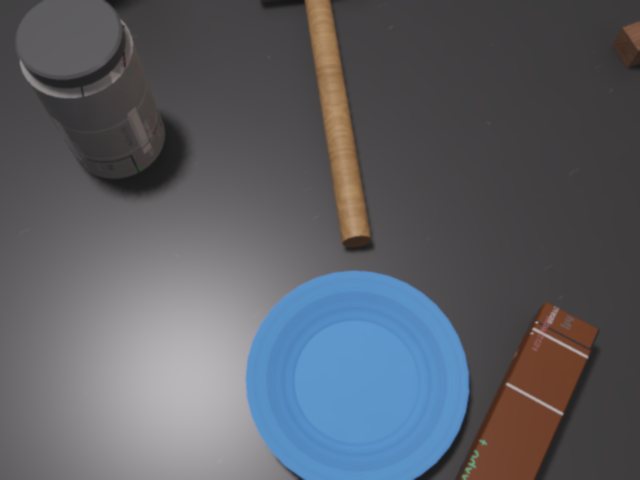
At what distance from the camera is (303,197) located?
64.8cm

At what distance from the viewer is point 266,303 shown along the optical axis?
610mm

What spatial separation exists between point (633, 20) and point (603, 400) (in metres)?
0.381

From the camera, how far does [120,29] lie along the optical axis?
53.2 cm

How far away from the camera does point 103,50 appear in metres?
0.524

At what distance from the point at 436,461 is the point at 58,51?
40.3 centimetres

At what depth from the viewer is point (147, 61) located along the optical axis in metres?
0.703

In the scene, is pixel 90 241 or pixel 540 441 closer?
pixel 540 441

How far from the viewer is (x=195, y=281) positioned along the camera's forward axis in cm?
61.7

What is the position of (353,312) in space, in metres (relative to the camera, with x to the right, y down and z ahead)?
(0.027, 0.059, 0.600)

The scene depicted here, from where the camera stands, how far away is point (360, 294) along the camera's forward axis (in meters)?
0.599

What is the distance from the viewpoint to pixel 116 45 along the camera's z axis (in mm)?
526

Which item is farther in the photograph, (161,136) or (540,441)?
(161,136)

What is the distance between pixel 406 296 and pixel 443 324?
1.45 inches

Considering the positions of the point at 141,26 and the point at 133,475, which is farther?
the point at 141,26

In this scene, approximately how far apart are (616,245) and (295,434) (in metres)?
0.317

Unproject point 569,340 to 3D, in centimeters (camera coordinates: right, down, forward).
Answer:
(19.1, 7.7, 56.3)
